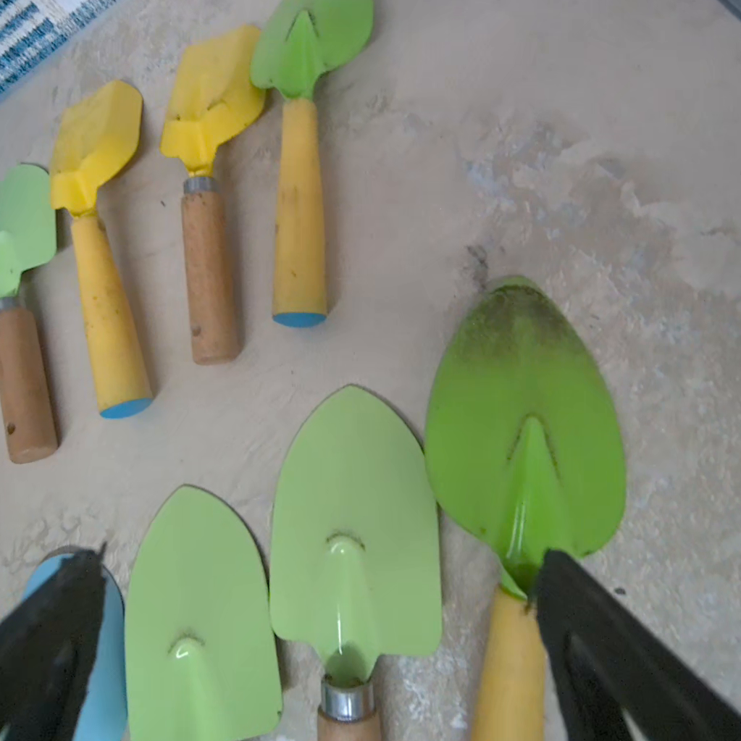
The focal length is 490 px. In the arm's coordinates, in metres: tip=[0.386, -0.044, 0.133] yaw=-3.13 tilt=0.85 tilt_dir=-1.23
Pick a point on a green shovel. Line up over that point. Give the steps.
Green shovel: at (525, 421)
Spot straight below the gripper: (418, 540)
Gap right in the picture: about 0.043 m
Gap up in the picture: about 0.039 m
Picture right, in the arm's axes = (cos(yaw), sin(yaw)) = (cos(-3.13), sin(-3.13)) = (-1.000, -0.012)
Picture up, in the arm's axes = (-sin(yaw), cos(yaw)) = (0.012, -1.000)
Move = gap right * picture right + gap up * picture up = 0.043 * (-1.000, -0.012) + 0.039 * (0.012, -1.000) = (-0.043, -0.040) m
Target = tip + move = (0.386, -0.044) + (-0.043, -0.040) = (0.343, -0.084) m
Length of the move = sqrt((-0.043)^2 + (-0.040)^2) = 0.059 m
Lined up already (within 0.02 m)? 0.059 >= 0.02, so no
